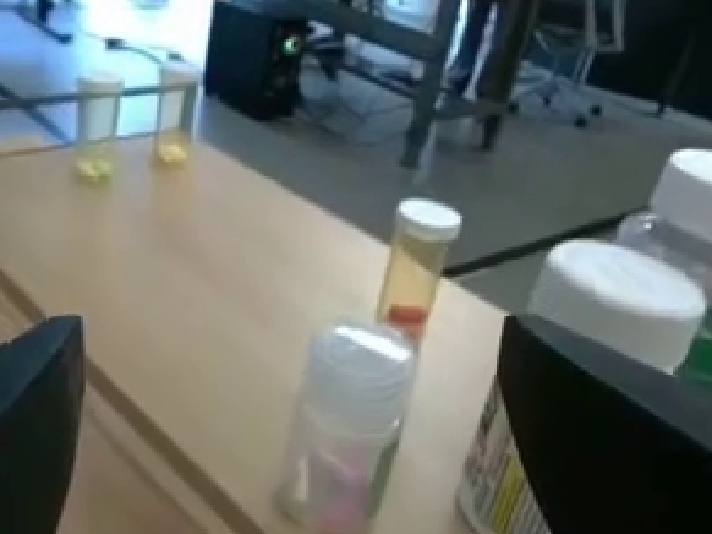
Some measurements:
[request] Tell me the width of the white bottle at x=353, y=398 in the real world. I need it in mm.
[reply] 33 millimetres
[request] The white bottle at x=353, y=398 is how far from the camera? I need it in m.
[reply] 0.236 metres
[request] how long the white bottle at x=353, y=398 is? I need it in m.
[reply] 0.067 metres
